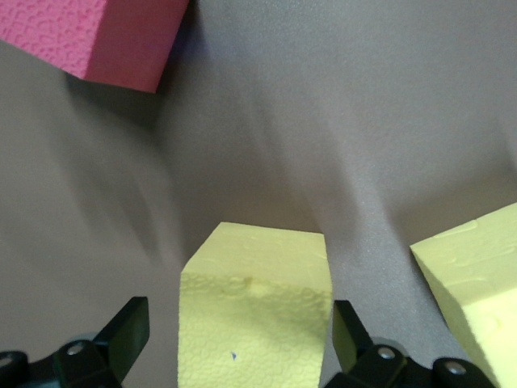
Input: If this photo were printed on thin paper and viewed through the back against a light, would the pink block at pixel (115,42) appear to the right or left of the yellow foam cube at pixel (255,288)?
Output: Right
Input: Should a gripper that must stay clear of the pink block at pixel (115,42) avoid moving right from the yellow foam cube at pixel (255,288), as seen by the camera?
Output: No
